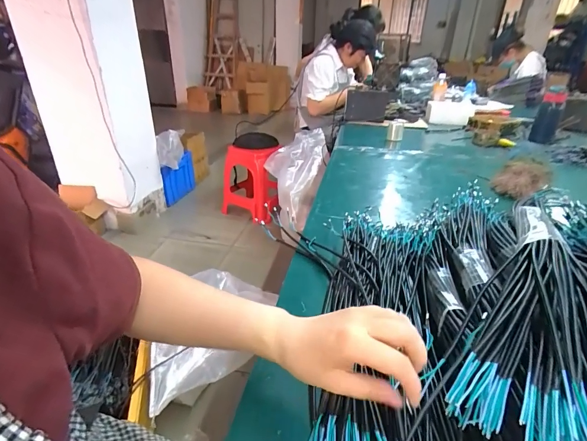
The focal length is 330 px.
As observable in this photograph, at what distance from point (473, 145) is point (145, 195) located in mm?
1730

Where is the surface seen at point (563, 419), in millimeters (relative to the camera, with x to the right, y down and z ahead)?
(195, 144, 242)

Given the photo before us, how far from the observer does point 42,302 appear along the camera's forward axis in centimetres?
18.7

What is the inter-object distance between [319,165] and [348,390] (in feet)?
5.33

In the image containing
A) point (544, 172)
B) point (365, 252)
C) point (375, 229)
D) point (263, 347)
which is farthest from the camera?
point (544, 172)

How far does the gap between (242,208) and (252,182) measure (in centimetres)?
18.0

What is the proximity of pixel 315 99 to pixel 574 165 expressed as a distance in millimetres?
1271

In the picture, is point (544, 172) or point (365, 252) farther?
point (544, 172)

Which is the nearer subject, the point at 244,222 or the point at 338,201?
the point at 338,201

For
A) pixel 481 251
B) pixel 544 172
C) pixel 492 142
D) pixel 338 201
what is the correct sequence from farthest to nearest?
1. pixel 492 142
2. pixel 544 172
3. pixel 338 201
4. pixel 481 251

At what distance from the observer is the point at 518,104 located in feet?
6.45

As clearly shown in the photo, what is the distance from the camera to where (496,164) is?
1032 mm

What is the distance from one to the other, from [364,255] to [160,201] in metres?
1.86

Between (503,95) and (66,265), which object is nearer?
(66,265)

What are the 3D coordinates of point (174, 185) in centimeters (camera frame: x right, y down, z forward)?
(-80.4, -23.9, 226.5)

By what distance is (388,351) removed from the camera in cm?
25.7

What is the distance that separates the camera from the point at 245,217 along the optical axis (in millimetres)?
2150

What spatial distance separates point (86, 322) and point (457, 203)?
58.5cm

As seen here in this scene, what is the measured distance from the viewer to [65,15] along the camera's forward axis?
1.38 meters

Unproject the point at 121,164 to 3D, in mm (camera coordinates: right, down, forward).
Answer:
(-919, -298, 1780)

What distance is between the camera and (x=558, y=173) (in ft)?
3.42

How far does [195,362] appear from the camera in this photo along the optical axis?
1015mm

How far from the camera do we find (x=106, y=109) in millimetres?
1624
